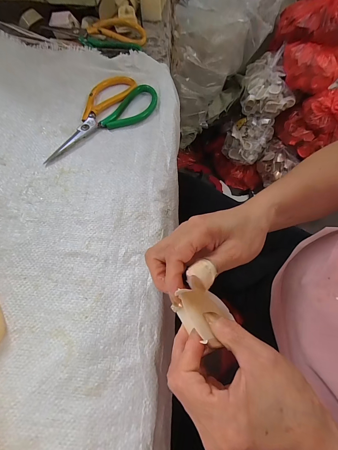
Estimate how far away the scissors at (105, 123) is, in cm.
34.8
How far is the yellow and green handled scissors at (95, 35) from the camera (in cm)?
41.5
